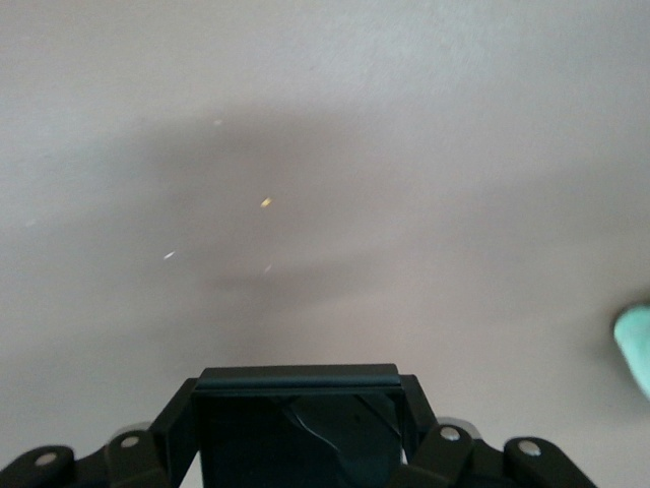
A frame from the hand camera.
The phone at pixel 298,428 is how far from the camera?
Options: 191 millimeters | 131 millimeters
131 millimeters
How far does the camera sit from point 219,281?
Options: 142 millimeters | 293 millimeters
293 millimeters
camera to point 294,339 distance pls
Options: 171 millimeters | 311 millimeters
311 millimeters
Which is farther from the spot the photo was taken from, point 112,233 or point 470,385?
Options: point 470,385 | point 112,233
point 470,385
Is it more than 600 millimeters from the camera to point 82,174?
Options: No | Yes
No
Is distance camera to point 85,413 smaller than 600 millimeters?
Options: Yes | No
Yes
how far away is point 374,444 from the camera in this shot
Options: 134 millimeters | 220 millimeters | 50 millimeters | 82 millimeters
134 millimeters
